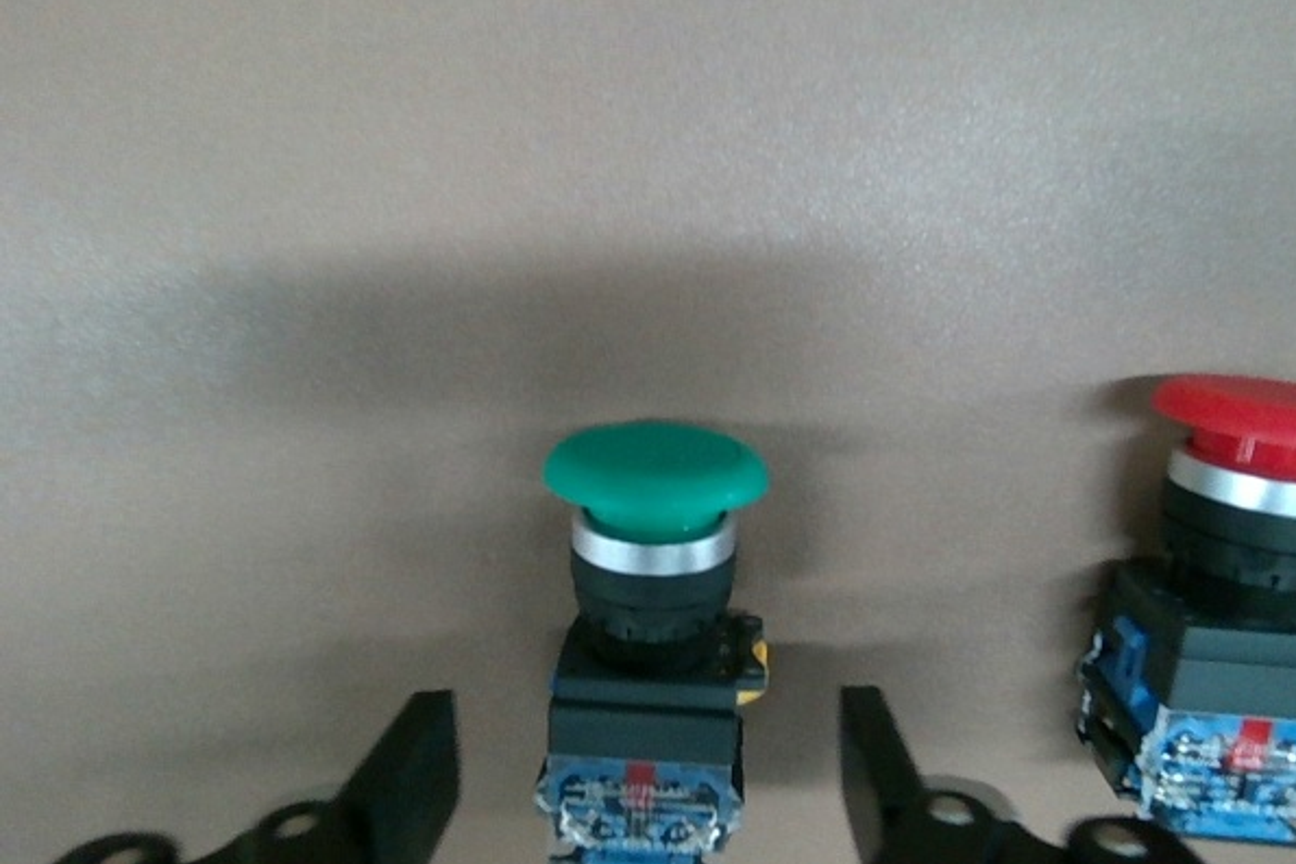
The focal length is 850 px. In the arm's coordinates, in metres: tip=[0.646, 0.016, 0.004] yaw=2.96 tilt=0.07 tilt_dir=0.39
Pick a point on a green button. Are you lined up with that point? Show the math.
Green button: pixel (654, 640)
Going straight down, the gripper lands at: (646, 719)
Offset right in the image ≈ 0.004 m
Offset up in the image ≈ 0.023 m
Image right, in the arm's axes = (cos(yaw), sin(yaw)) = (cos(2.96), sin(2.96)) = (-0.984, 0.181)
Image up, in the arm's axes = (-sin(yaw), cos(yaw)) = (-0.181, -0.984)
Move = offset right * image right + offset up * image up = 0.004 * (-0.984, 0.181) + 0.023 * (-0.181, -0.984) = (-0.008, -0.022) m
New position = tip + move = (0.646, 0.016) + (-0.008, -0.022) = (0.638, -0.006) m
Distance to move = sqrt((-0.008)^2 + (-0.022)^2) = 0.023 m
Lined up (within 0.02 m)? 0.023 >= 0.02, so no
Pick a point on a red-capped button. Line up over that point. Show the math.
Red-capped button: pixel (1251, 584)
Going straight down, the gripper lands at: (646, 719)
Offset right in the image ≈ 0.103 m
Offset up in the image ≈ 0.033 m
Image right, in the arm's axes = (cos(yaw), sin(yaw)) = (cos(2.96), sin(2.96)) = (-0.984, 0.181)
Image up, in the arm's axes = (-sin(yaw), cos(yaw)) = (-0.181, -0.984)
Move = offset right * image right + offset up * image up = 0.103 * (-0.984, 0.181) + 0.033 * (-0.181, -0.984) = (-0.107, -0.014) m
New position = tip + move = (0.646, 0.016) + (-0.107, -0.014) = (0.539, 0.002) m
Distance to move = sqrt((-0.107)^2 + (-0.014)^2) = 0.108 m
Lined up before moving (within 0.02 m)? 0.108 >= 0.02, so no
